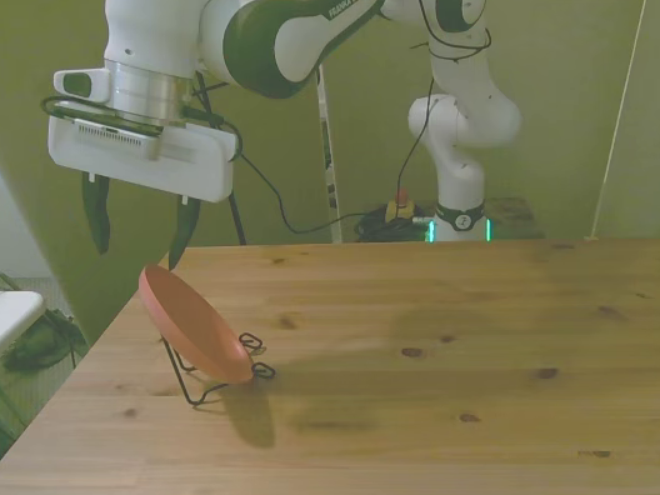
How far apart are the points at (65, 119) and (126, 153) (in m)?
0.071
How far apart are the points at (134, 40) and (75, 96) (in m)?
0.098
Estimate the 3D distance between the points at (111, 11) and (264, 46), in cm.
14.7
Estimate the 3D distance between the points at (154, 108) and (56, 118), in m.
0.118
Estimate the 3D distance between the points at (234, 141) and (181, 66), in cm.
8.9
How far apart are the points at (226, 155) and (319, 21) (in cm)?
17.7
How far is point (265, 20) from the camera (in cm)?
48.2
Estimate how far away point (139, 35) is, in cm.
47.8
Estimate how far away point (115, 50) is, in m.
0.483
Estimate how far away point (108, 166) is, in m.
0.546
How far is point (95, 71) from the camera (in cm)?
49.5
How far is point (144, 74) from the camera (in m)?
0.489
